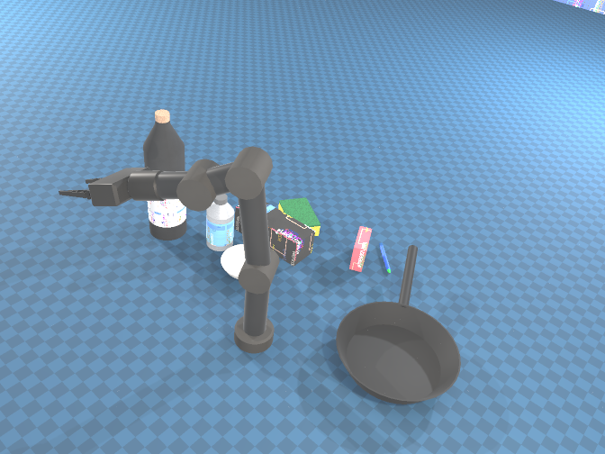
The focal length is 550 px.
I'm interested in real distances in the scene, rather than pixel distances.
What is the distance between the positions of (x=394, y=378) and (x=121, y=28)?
194.0 cm

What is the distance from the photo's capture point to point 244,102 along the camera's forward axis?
1.910 m

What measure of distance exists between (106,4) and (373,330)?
84.37 inches

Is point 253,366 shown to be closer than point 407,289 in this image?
Yes

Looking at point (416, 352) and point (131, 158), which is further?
point (131, 158)

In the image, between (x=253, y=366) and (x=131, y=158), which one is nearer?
(x=253, y=366)

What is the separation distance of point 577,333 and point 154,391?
35.11 inches

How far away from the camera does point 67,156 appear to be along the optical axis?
1.537m

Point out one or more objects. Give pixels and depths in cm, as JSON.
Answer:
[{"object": "box", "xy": [360, 249], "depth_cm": 125.4}, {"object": "pan", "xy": [398, 348], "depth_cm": 112.2}, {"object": "bottle", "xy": [220, 224], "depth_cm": 124.7}]

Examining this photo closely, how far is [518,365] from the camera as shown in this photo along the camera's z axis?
1.128m

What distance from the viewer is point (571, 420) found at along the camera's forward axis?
1039 millimetres

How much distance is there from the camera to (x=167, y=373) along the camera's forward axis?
101.8 cm

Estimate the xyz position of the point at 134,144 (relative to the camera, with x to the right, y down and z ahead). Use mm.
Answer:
(-495, -243, 1622)

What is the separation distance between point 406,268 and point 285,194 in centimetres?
43.1

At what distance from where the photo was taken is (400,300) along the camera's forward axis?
1.175 m

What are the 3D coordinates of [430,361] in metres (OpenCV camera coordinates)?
(0.254, 0.266, 1.105)

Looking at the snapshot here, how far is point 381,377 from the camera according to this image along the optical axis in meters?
1.060

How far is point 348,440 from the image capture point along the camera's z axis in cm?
95.4
